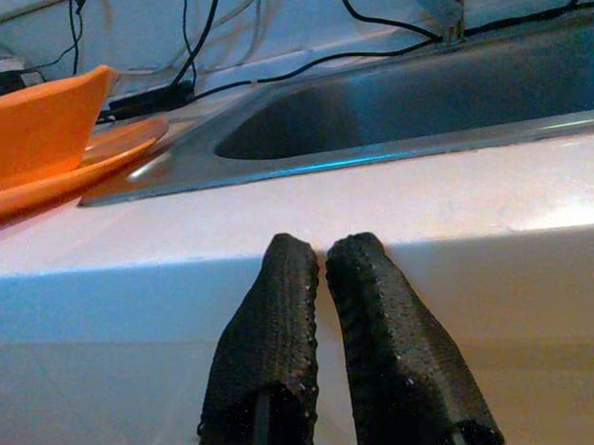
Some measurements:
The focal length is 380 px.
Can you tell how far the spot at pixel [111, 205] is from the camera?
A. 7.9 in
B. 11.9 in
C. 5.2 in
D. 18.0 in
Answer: A.
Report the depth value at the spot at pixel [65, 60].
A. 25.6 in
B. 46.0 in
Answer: A.
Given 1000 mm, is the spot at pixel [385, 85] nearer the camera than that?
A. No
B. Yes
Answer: B.
